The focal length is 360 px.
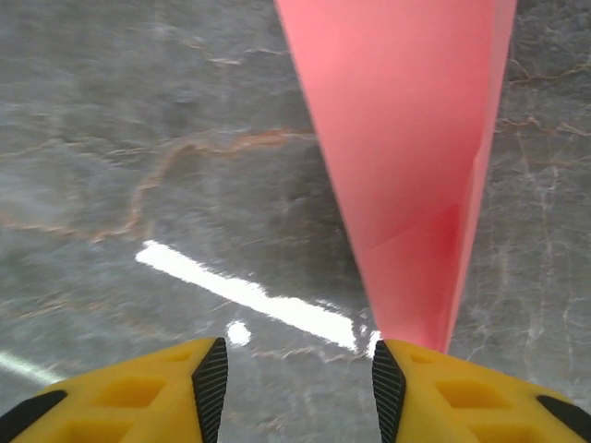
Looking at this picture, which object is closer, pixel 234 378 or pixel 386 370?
pixel 386 370

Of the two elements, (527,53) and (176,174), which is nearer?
(527,53)

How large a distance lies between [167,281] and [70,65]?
9.2 cm

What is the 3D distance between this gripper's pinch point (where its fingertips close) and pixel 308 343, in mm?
51

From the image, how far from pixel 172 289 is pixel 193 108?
2.85 inches

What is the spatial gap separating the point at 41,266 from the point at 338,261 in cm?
12.8

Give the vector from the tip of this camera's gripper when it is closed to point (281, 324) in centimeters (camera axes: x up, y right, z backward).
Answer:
(-0.7, -0.8, -5.0)

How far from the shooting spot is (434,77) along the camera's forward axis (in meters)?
0.115

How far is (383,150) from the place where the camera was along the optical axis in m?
0.121

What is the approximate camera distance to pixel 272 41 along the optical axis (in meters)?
0.126

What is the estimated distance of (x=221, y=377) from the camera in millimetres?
91

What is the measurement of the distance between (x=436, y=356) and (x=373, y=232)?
58 mm

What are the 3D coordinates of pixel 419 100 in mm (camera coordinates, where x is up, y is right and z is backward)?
(38, 39, -116)

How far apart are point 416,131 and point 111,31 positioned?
118mm

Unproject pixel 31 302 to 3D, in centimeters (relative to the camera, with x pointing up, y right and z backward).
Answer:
(-3.7, -11.9, -15.9)

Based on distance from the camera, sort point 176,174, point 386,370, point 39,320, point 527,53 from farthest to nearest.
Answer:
1. point 39,320
2. point 176,174
3. point 527,53
4. point 386,370

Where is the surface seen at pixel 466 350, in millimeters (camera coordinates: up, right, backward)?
(-49, 63, -134)

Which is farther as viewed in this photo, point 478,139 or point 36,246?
point 36,246

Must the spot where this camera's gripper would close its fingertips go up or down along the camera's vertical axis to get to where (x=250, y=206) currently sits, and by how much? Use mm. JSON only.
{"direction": "up", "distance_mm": 40}

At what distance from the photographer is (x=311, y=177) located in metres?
0.132

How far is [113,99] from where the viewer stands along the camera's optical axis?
13.8 centimetres

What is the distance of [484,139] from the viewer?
0.389 feet

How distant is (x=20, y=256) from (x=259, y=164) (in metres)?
0.114

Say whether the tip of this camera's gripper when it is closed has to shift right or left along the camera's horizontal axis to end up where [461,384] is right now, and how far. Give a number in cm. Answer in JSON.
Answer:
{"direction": "right", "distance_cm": 3.1}

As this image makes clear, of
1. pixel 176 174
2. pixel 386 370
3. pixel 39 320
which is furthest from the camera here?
pixel 39 320

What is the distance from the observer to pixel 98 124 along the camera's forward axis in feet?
0.461

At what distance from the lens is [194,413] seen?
70mm
